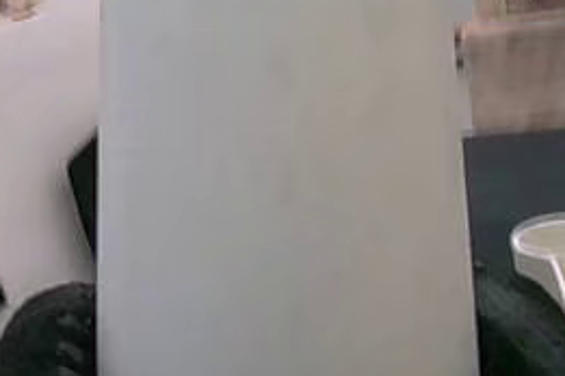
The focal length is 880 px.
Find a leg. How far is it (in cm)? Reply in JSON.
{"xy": [284, 275], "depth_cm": 6.9}
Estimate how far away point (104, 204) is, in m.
0.078
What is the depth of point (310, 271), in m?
0.069
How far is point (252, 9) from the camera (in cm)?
7.0
